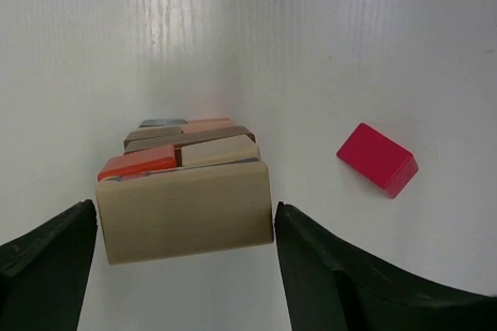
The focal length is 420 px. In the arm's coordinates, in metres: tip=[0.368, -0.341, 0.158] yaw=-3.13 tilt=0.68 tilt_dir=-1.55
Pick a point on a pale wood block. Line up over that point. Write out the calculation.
Pale wood block: pixel (183, 211)
Going straight down, the gripper lands at: (184, 213)
Error right in the picture ≈ 0.001 m
Error up in the picture ≈ 0.004 m
Picture right, in the arm's axes = (cos(yaw), sin(yaw)) = (cos(-3.13), sin(-3.13)) = (-1.000, -0.012)
Picture up, in the arm's axes = (-sin(yaw), cos(yaw)) = (0.012, -1.000)
Move = error right × picture right + error up × picture up = 0.001 × (-1.000, -0.012) + 0.004 × (0.012, -1.000) = (-0.001, -0.004) m
New position = tip + move = (0.368, -0.341) + (-0.001, -0.004) = (0.367, -0.345) m
Distance to move = √((-0.001)² + (-0.004)²) = 0.004 m
Already lined up (within 0.02 m)? 0.004 < 0.02, so yes
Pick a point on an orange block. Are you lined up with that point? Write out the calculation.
Orange block: pixel (160, 158)
Going straight down, the gripper lands at: (184, 213)
Error right in the picture ≈ -0.010 m
Error up in the picture ≈ 0.017 m
Picture right, in the arm's axes = (cos(yaw), sin(yaw)) = (cos(-3.13), sin(-3.13)) = (-1.000, -0.012)
Picture up, in the arm's axes = (-sin(yaw), cos(yaw)) = (0.012, -1.000)
Move = error right × picture right + error up × picture up = -0.010 × (-1.000, -0.012) + 0.017 × (0.012, -1.000) = (0.010, -0.017) m
New position = tip + move = (0.368, -0.341) + (0.010, -0.017) = (0.378, -0.358) m
Distance to move = √(0.010² + (-0.017)²) = 0.01972 m
Lined up (within 0.02 m)? 0.01972 < 0.02, so yes
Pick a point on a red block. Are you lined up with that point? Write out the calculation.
Red block: pixel (386, 163)
Going straight down, the gripper lands at: (184, 213)
Error right in the picture ≈ 0.128 m
Error up in the picture ≈ -0.009 m (as if seen from straight overhead; perspective puts the point's pixel above the landing spot)
Picture right, in the arm's axes = (cos(yaw), sin(yaw)) = (cos(-3.13), sin(-3.13)) = (-1.000, -0.012)
Picture up, in the arm's axes = (-sin(yaw), cos(yaw)) = (0.012, -1.000)
Move = error right × picture right + error up × picture up = 0.128 × (-1.000, -0.012) + (-0.009) × (0.012, -1.000) = (-0.128, 0.007) m
New position = tip + move = (0.368, -0.341) + (-0.128, 0.007) = (0.240, -0.334) m
Distance to move = √((-0.128)² + 0.007²) = 0.128 m
Lined up (within 0.02 m)? 0.128 ≥ 0.02, so no
